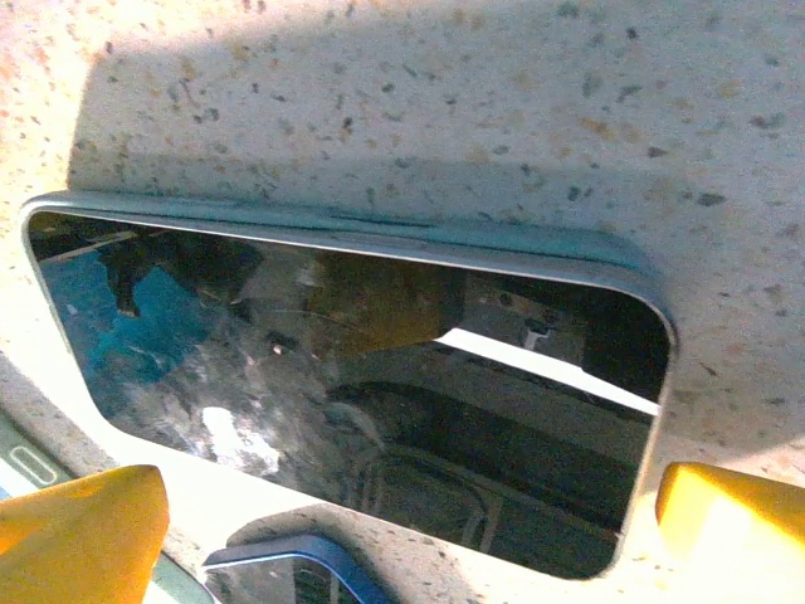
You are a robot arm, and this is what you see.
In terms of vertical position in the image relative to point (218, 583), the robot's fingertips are further up.
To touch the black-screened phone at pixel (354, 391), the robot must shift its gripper 0.5 inches left, 0.4 inches up and 0.7 inches forward.
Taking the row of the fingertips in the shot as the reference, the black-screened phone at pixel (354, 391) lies above it.
